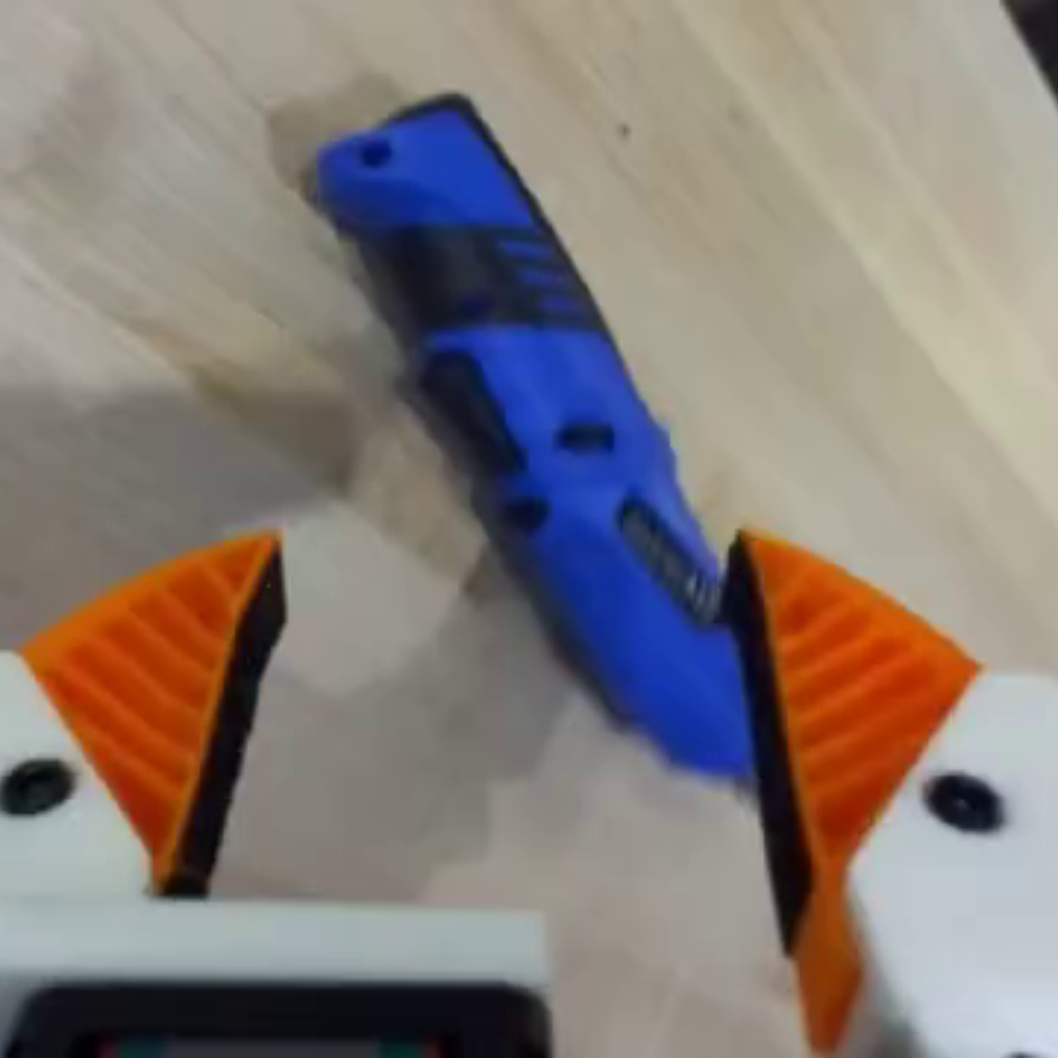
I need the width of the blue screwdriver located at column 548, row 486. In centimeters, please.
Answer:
4.9
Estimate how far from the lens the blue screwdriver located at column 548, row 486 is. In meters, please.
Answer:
0.263
